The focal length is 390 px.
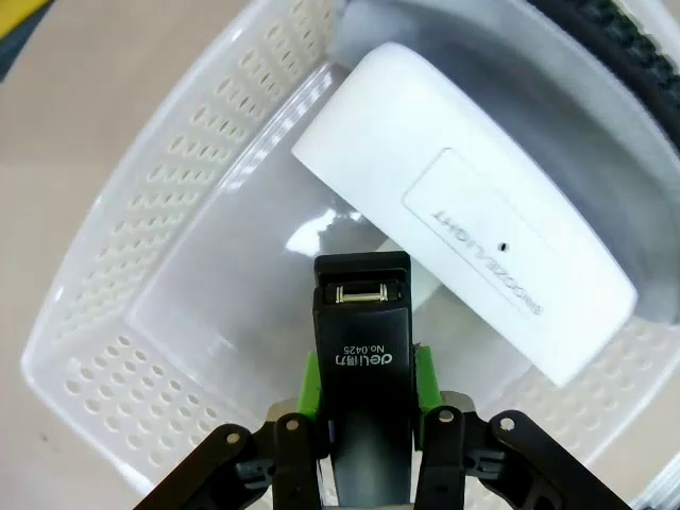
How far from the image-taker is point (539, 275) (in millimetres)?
112

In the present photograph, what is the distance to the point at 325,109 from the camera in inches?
4.56

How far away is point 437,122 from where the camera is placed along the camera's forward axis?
0.344ft

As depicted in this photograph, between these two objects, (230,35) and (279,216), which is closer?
(230,35)

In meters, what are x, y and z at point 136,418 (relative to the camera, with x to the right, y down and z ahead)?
(-0.091, 0.070, 0.145)

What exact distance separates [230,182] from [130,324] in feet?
0.310

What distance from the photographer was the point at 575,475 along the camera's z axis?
0.229 ft

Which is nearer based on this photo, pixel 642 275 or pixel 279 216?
pixel 642 275

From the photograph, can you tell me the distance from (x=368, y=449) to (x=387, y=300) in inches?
1.98

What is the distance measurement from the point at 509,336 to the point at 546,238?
35mm

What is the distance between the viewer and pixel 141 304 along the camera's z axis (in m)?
0.189

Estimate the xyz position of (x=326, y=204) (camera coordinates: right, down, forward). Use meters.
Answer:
(-0.007, -0.027, 0.182)

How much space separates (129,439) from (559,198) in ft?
0.616

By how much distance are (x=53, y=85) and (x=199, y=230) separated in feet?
0.442

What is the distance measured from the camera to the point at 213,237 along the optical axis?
18.4cm

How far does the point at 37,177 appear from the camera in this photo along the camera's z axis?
177 mm

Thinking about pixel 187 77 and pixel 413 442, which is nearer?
pixel 187 77

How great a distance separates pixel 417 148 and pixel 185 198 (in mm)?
104

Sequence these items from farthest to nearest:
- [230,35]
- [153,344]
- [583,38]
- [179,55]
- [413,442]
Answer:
1. [153,344]
2. [179,55]
3. [413,442]
4. [230,35]
5. [583,38]

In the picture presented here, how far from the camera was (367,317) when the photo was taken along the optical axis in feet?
0.352

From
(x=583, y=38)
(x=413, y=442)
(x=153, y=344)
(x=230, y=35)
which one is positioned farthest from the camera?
(x=153, y=344)

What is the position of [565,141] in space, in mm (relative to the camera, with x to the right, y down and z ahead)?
(74, -39, 108)

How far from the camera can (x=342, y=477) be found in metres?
0.117
